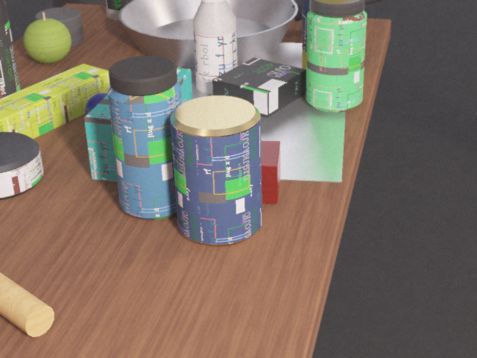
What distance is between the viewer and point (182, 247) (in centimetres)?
71.1

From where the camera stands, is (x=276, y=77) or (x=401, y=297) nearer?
(x=276, y=77)

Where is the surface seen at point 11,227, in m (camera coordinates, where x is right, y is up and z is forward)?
(-0.202, -0.043, 0.747)

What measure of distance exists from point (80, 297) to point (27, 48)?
514 millimetres

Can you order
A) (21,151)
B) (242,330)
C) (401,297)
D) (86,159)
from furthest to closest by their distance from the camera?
(401,297)
(86,159)
(21,151)
(242,330)

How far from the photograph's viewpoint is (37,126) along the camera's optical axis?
2.956 feet

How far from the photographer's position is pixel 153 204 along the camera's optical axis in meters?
0.736

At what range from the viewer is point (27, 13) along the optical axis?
3920 millimetres

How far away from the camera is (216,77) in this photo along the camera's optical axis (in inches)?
38.67

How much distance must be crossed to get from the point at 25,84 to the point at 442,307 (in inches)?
48.16

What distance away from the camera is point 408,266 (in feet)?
6.798

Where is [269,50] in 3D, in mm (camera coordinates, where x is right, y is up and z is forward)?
(40, 168, 1094)

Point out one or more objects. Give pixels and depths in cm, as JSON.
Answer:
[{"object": "pan", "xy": [180, 26], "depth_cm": 119.7}, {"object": "jar", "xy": [335, 54], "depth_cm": 89.9}]

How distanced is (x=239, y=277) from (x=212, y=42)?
0.374m

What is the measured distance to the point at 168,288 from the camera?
0.662 metres

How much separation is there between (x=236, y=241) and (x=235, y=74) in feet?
1.017

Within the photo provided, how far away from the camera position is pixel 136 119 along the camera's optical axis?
2.286 ft

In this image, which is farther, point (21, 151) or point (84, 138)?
point (84, 138)
